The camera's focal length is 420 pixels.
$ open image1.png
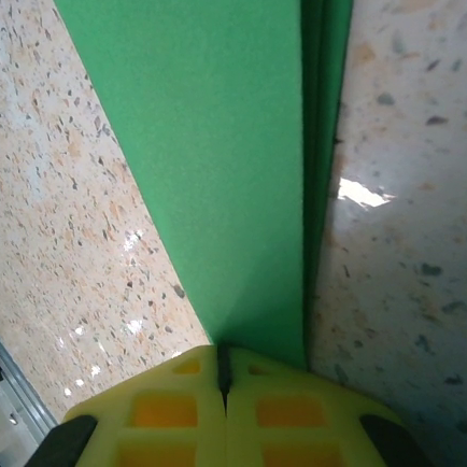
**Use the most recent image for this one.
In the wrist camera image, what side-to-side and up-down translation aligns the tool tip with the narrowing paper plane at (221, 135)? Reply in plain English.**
Translate 0.2cm to the left and 5.3cm up.

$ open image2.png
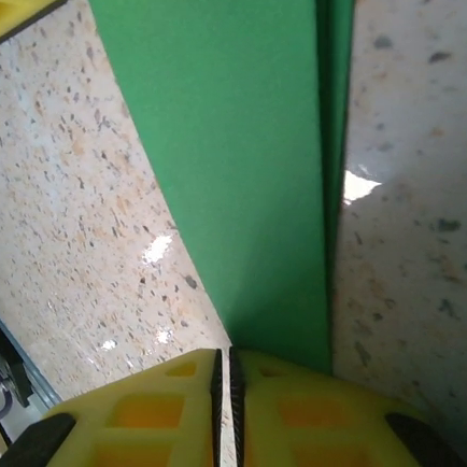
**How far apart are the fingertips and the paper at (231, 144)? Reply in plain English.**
About 5.2cm.

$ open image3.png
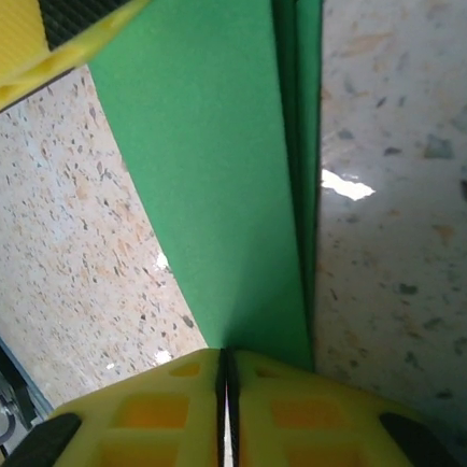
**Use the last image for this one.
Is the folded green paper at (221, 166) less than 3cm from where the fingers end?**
No

